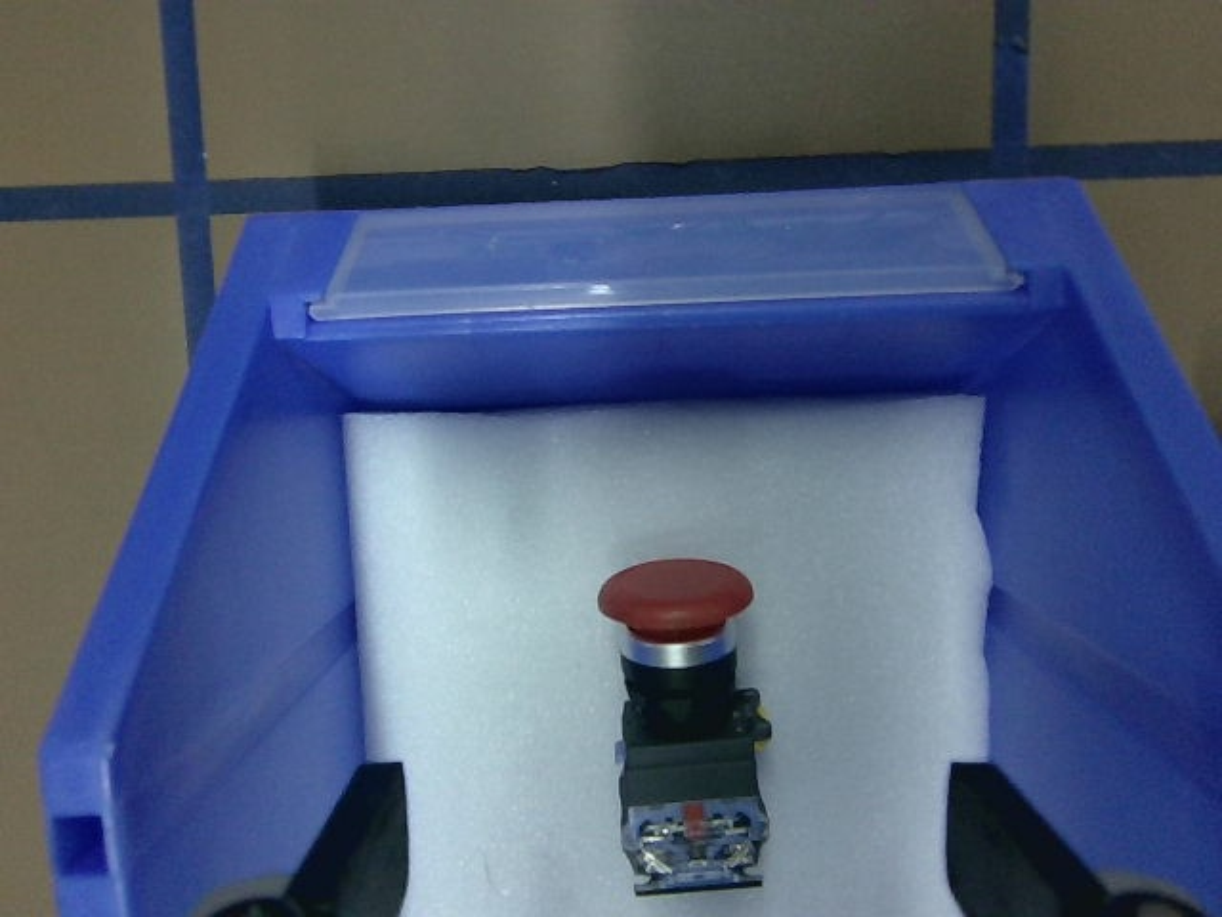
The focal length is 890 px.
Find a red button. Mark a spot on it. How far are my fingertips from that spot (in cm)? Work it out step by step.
Where the fingertips would meet: at (684, 779), depth ≈ 16.0 cm
Red button: at (669, 600), depth ≈ 20.8 cm
Ahead = object depth - fingertip depth = 20.8 - 16.0 = 4.8 cm
Right of the fingertips ≈ 0.0 cm
Down from the fingertips ≈ -2.5 cm
Straight-line distance = √(ahead² + right² + down²) = √(4.8² + 0.0² + (-2.5)²) = 5.4 cm
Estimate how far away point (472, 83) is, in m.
0.254
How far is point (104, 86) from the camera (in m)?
0.256
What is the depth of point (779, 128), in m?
0.255
